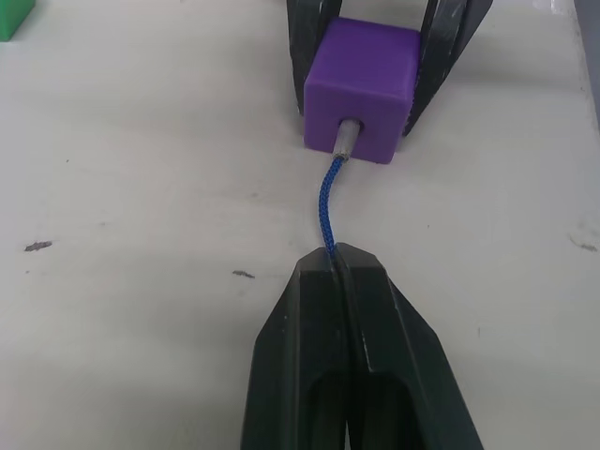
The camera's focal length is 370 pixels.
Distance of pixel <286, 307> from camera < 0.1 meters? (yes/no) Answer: Yes.
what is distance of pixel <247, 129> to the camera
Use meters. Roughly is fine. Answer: 0.12 meters from the camera.
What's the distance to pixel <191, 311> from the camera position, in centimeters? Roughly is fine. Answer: Depth: 9 centimeters.
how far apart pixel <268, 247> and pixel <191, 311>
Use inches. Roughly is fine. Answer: It's about 1 inch.
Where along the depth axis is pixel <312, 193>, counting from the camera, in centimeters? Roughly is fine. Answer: 11 centimeters, roughly.
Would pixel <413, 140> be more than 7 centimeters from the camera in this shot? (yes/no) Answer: Yes.
